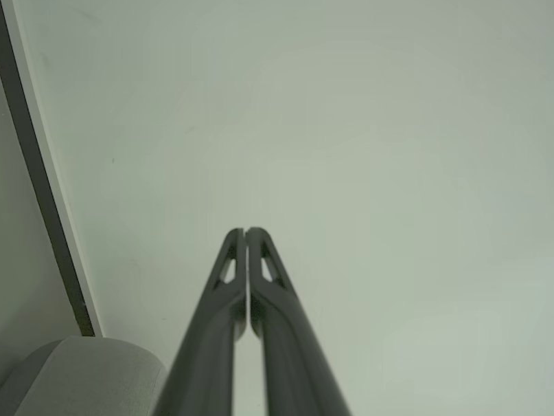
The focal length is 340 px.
**Question:** Work out how far the surface at x=472, y=349 is from the camera's viewpoint.
**Answer:** Roughly 1.017 m from the viewpoint.

**Question:** Pick the nearer of the surface at x=188, y=58 and the surface at x=80, y=196.
**Answer:** The closer one is the surface at x=188, y=58.

**Question:** From the camera, how far is the surface at x=322, y=23?
**Answer:** Depth: 0.604 m.

**Question:** Please report the distance between the lens and the surface at x=349, y=373.
**Answer:** I'd estimate 1.043 m.

**Question:** Let me know the depth of the surface at x=447, y=43.
**Answer:** It's roughly 0.634 m from the lens.

**Question:** Depth to the surface at x=22, y=92, please.
**Answer:** About 0.604 m.

**Question:** What's the 3D distance the surface at x=447, y=43 to the surface at x=188, y=58?
**Answer:** Estimated: 0.473 m.

